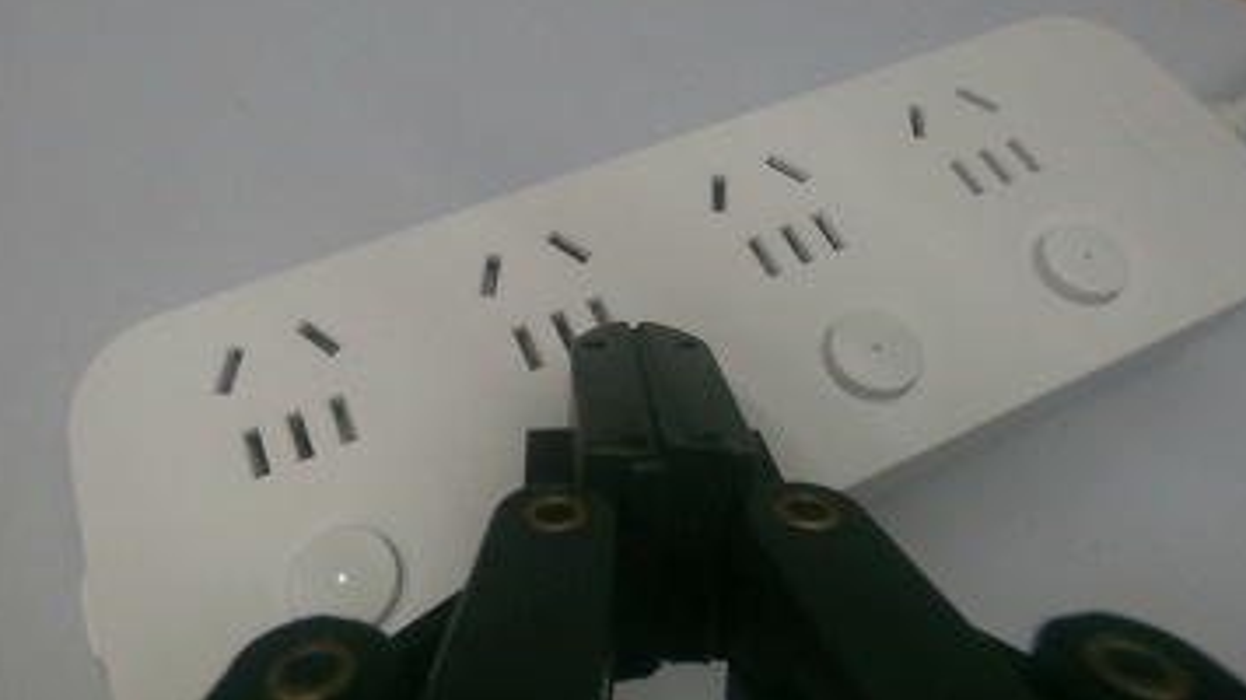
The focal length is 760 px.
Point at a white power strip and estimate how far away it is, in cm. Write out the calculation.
Pixel: (953, 232)
Edges: (88, 561), (1235, 139)
Span in the image = √((1235 - 88)² + (561 - 139)²) = 1222 px
Actual span ≈ 20.1 cm
Depth = focal length × actual span / span in the image = 760 × 20.1 / 1222 = 12.5 cm
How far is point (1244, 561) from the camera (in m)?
0.136
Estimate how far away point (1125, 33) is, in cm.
19.6
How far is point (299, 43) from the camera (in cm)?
18.9
